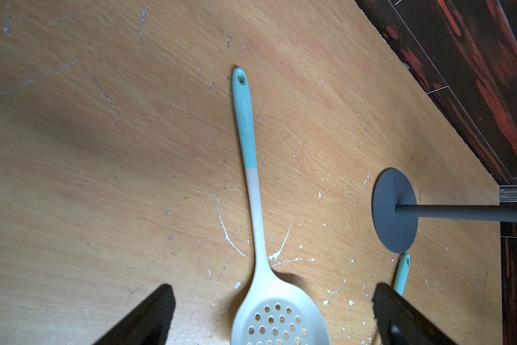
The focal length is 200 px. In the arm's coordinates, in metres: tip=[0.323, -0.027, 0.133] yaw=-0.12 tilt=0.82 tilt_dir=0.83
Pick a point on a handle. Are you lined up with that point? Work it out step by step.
Handle: pixel (240, 86)
Where the gripper would land if lowered vertically: (201, 252)
Offset right in the image ≈ 0.030 m
Offset up in the image ≈ 0.166 m
Image right, in the arm's axes = (cos(yaw), sin(yaw)) = (cos(-0.12), sin(-0.12)) = (0.993, -0.120)
Image up, in the arm's axes = (-sin(yaw), cos(yaw)) = (0.120, 0.993)
Move = offset right × image right + offset up × image up = 0.030 × (0.993, -0.120) + 0.166 × (0.120, 0.993) = (0.050, 0.161) m
Target = tip + move = (0.323, -0.027) + (0.050, 0.161) = (0.373, 0.134) m
Length of the move = √(0.050² + 0.161²) = 0.169 m
Lined up (within 0.02 m)? 0.169 ≥ 0.02, so no
